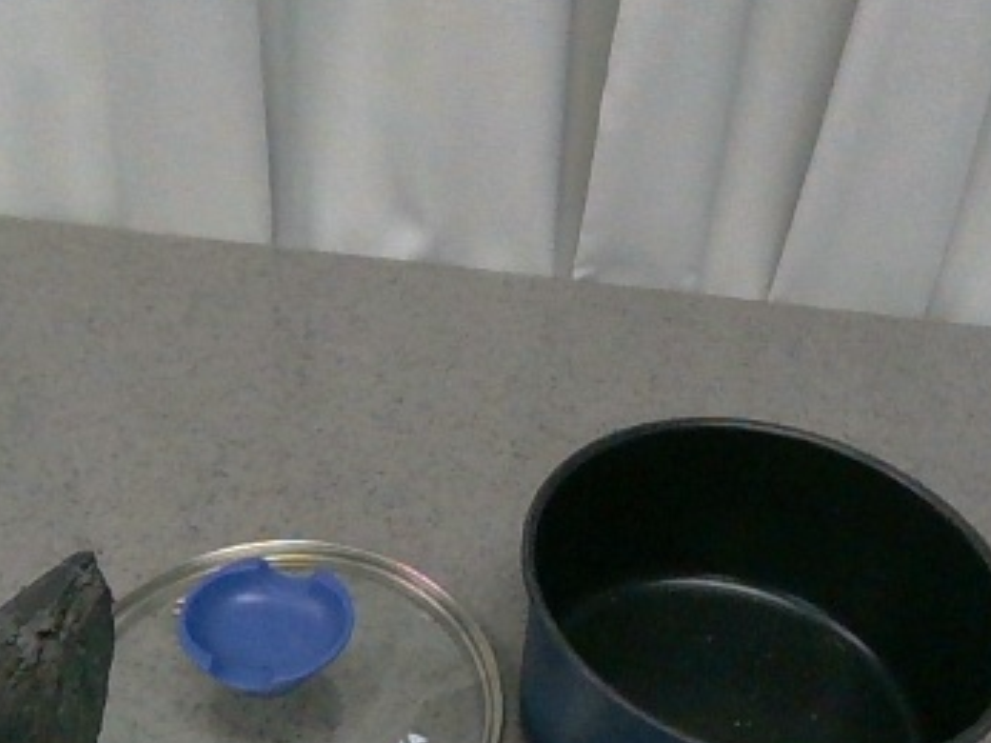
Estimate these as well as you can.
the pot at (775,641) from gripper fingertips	39.4 cm
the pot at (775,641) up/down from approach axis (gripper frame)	25.8 cm down
